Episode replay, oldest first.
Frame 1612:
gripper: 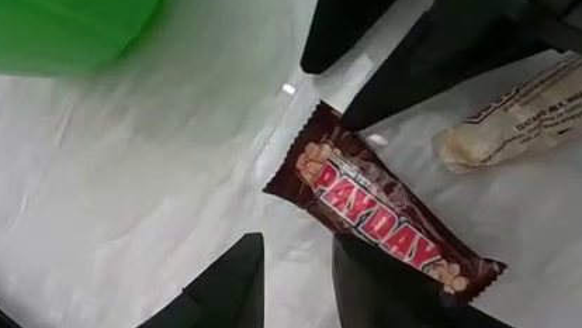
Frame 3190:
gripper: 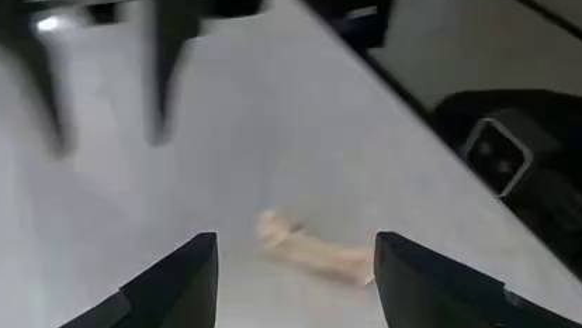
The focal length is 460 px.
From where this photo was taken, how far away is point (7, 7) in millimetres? Roughly 200 mm
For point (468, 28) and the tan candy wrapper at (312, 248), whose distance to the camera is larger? Point (468, 28)
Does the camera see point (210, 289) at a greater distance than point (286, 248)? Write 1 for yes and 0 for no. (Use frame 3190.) 0
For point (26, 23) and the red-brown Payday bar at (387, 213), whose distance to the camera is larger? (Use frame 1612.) The red-brown Payday bar at (387, 213)
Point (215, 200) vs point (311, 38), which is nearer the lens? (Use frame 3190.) Point (215, 200)
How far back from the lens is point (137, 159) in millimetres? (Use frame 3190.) Roughly 340 mm
